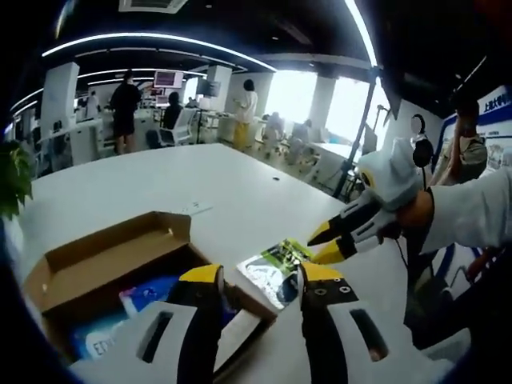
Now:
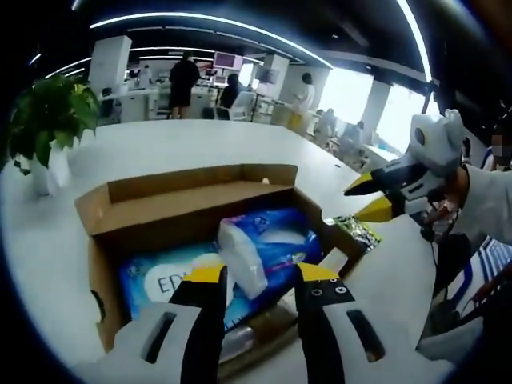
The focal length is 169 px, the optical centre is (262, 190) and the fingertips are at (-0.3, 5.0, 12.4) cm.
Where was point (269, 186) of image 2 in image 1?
[171, 242]
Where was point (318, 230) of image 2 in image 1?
[224, 289]
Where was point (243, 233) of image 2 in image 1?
[134, 308]
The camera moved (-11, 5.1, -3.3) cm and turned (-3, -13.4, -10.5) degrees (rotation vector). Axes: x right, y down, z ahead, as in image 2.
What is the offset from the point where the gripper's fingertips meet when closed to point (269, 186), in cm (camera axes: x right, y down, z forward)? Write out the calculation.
In image 1: (171, 242)
Lens distortion: too large to triangulate
Depth ≈ 28.5 cm
Right of the camera = (x - centre x) * depth / focal length = (269 - 262) * 28.5 / 169 = 1.2 cm
Down from the camera = (y - centre y) * depth / focal length = (186 - 190) * 28.5 / 169 = -0.7 cm
Offset = (right, down, depth) - fingertips = (1.2, -0.7, 28.5) - (-0.3, 5.0, 12.4) = (1.5, -5.7, 16.1) cm
Would the fingertips close on that exact spot? no
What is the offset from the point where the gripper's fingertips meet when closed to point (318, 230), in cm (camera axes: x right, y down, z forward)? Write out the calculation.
In image 1: (224, 289)
Lens distortion: too large to triangulate
Depth ≈ 23.8 cm
Right of the camera ≈ 8.5 cm
Down from the camera ≈ 6.0 cm
Offset = (right, down, depth) - fingertips = (8.5, 6.0, 23.8) - (-0.3, 5.0, 12.4) = (8.8, 1.0, 11.4) cm
Would the fingertips close on that exact spot? no
